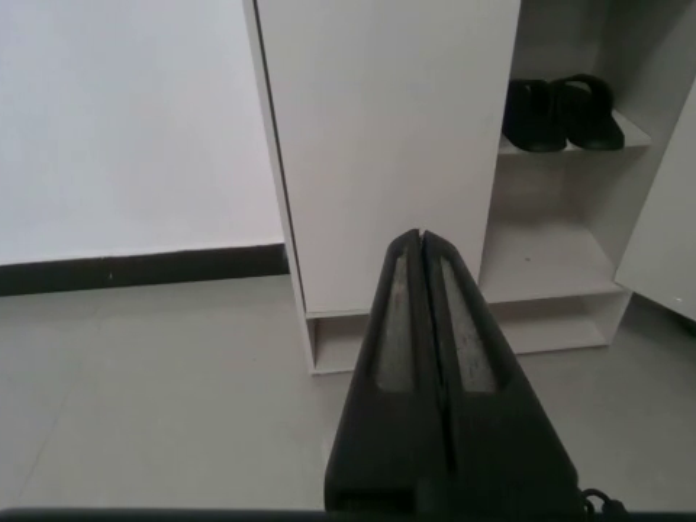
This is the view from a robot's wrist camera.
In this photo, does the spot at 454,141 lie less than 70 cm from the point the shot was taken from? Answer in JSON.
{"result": true}

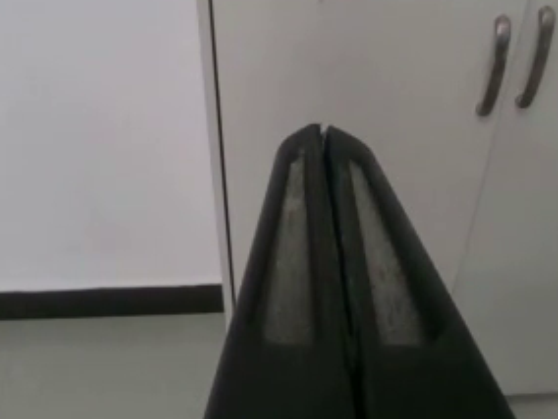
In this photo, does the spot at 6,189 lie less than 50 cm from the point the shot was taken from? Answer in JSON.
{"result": false}

